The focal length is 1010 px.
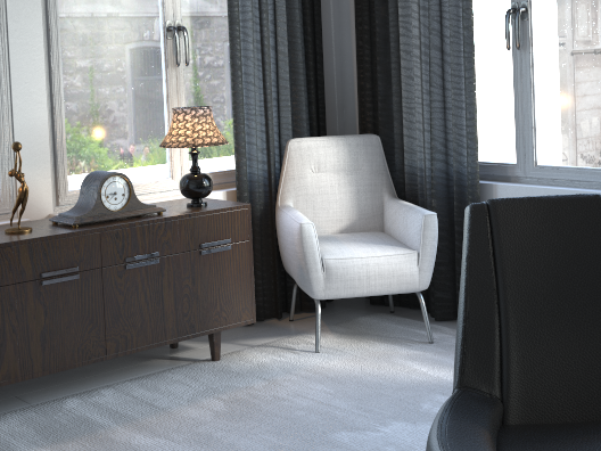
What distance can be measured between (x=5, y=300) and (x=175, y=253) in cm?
70

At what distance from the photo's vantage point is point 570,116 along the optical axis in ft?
13.7

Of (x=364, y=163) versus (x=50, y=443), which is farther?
(x=364, y=163)

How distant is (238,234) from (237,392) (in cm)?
65

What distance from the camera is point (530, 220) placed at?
2.46 metres

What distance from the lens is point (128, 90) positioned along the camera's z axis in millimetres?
4208

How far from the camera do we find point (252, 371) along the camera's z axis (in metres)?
3.92

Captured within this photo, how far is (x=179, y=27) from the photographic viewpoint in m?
4.29

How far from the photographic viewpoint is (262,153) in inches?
179

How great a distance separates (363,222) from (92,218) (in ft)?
4.65

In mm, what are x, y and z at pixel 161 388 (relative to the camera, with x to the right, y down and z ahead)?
(-512, 593, 3749)

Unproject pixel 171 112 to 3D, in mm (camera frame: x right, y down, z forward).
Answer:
(-560, -489, 4335)

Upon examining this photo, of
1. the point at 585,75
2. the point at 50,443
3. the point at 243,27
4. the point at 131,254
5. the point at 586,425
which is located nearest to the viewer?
the point at 586,425

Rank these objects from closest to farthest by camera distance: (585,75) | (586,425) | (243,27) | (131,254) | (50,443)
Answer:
1. (586,425)
2. (50,443)
3. (131,254)
4. (585,75)
5. (243,27)

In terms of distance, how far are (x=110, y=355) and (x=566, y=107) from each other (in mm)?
2066

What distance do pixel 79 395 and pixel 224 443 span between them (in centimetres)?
75

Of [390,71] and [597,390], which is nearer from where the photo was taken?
[597,390]

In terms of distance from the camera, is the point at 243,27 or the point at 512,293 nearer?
the point at 512,293

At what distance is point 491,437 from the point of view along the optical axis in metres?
2.16

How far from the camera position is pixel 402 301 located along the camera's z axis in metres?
4.81

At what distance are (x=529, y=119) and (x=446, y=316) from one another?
3.06ft

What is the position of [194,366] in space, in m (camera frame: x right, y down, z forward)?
(-0.42, 0.54, 4.00)

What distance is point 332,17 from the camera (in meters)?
4.93
